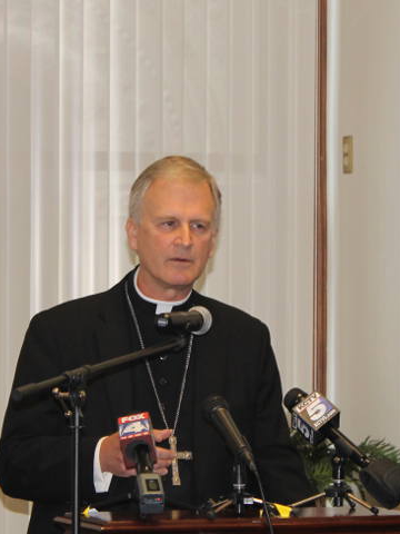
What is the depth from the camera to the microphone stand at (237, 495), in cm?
490.2
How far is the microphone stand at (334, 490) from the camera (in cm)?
513.3
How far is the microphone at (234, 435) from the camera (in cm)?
475.0
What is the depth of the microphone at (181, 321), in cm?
517.6
